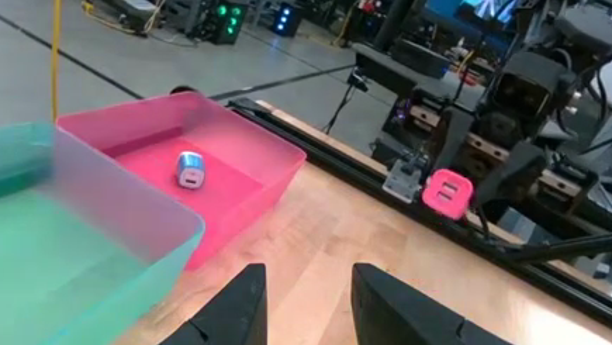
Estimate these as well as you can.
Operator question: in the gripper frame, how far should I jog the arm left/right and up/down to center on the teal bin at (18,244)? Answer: You'd move 8.3 inches to the left and 4.1 inches down.
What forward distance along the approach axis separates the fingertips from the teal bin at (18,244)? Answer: I'd say 9.2 inches.
